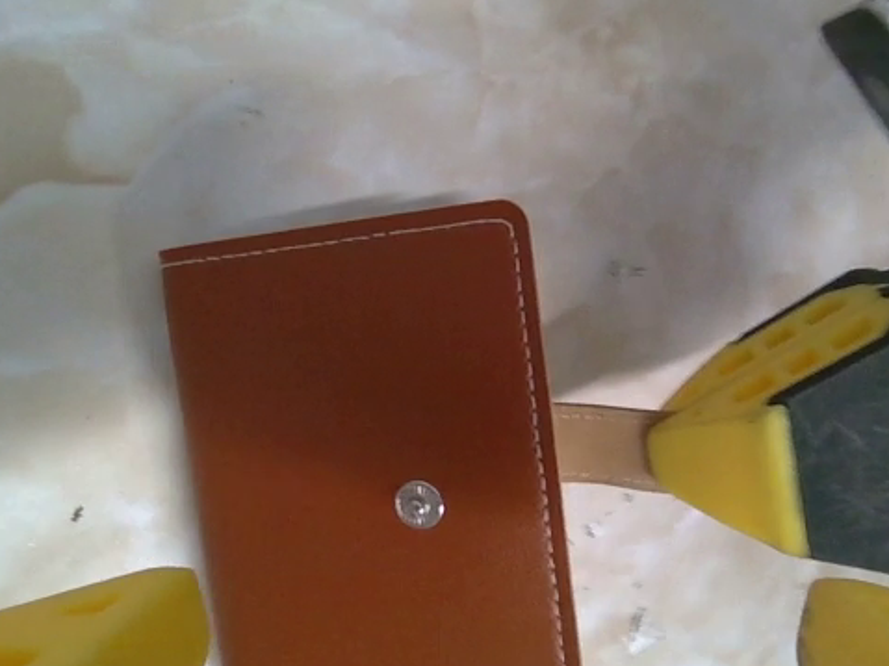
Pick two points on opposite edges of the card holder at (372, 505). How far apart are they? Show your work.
True size ≈ 7.2 cm
Edge pixels: (201, 522), (557, 477)
Size in pixels = √((557 − 201)² + (522 − 477)²) = 359 px
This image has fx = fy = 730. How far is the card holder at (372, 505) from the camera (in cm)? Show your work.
Depth = focal length × true size ÷ size in pixels = 730 × 7.2 ÷ 359 = 14.6 cm
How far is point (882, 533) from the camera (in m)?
0.146
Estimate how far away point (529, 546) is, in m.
0.137
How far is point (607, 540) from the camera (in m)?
0.223
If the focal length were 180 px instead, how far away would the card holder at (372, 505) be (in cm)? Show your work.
Depth = focal length × true size ÷ size in pixels = 180 × 7.2 ÷ 359 = 3.6 cm
